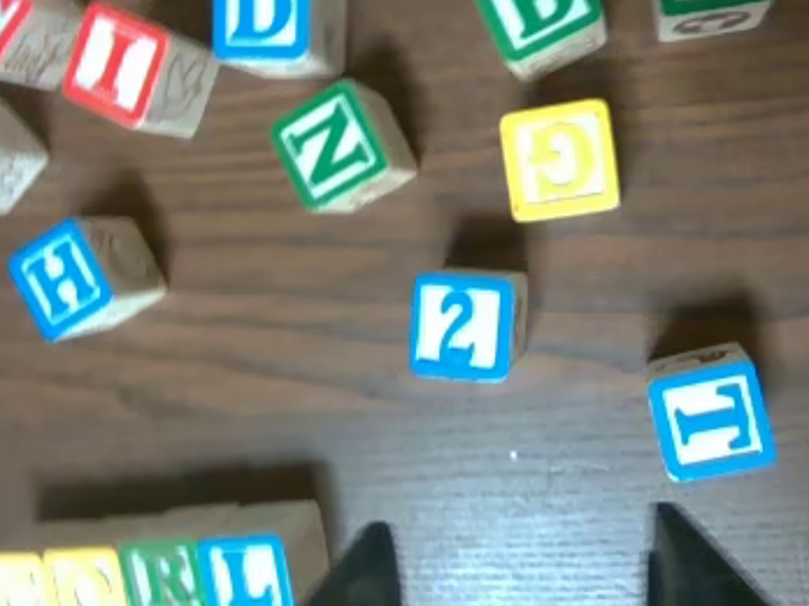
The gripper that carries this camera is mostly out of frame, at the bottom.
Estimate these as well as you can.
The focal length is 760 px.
Shift the hand to face the yellow cube at (559, 138): how much over and up or down? Give it in mm.

right: 15; up: 26

Determine the lateral and vertical displacement of the end effector required to align it with the yellow block at (10, 583) in the gripper's frame. Give it in mm.

left: 169; down: 124

What's the camera depth reading for the yellow block at (10, 583)? Give it in mm.

256

How far does the yellow cube at (559, 138) lie from the point of view of this shot? Give it in mm.

208

